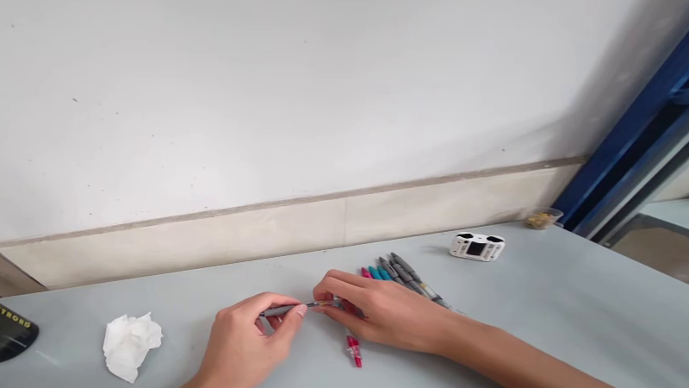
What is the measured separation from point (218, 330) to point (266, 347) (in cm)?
5.3

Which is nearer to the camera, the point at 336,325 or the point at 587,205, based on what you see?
the point at 336,325

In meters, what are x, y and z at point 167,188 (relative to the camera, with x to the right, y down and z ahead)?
(-0.252, -0.017, 0.351)

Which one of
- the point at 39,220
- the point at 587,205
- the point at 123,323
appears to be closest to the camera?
the point at 123,323

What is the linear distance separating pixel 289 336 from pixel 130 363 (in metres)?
0.20

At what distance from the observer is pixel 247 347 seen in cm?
22.3

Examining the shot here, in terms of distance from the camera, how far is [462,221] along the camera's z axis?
556 millimetres

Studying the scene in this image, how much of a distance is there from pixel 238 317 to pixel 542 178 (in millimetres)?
513

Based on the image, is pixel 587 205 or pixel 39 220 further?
pixel 587 205

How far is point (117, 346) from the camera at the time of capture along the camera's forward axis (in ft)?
0.78

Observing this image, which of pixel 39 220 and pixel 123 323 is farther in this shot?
pixel 39 220

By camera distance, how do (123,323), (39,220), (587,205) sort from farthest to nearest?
(587,205)
(39,220)
(123,323)

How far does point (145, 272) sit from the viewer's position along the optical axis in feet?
1.36

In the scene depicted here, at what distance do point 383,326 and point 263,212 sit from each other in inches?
9.94

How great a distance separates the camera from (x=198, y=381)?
19.6cm

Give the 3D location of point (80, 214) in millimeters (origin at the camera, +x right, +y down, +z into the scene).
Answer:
(-400, 33, 319)

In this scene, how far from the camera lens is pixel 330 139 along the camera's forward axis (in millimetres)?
396

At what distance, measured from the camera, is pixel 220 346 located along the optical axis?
0.716 feet

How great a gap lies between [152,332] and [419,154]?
487mm

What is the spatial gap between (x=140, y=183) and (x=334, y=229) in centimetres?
32.4

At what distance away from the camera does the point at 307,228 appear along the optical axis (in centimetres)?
45.7

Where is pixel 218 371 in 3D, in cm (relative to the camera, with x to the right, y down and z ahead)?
(-10.7, 21.7, 20.2)

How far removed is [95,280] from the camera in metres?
0.39
